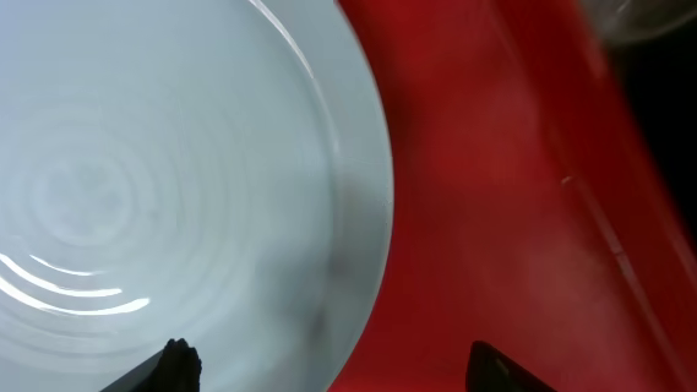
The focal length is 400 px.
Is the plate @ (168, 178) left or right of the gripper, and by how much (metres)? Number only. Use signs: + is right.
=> -0.051
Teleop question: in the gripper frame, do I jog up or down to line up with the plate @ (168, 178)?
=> up
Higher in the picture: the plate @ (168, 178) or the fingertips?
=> the plate @ (168, 178)
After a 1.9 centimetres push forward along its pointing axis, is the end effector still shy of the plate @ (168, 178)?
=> yes
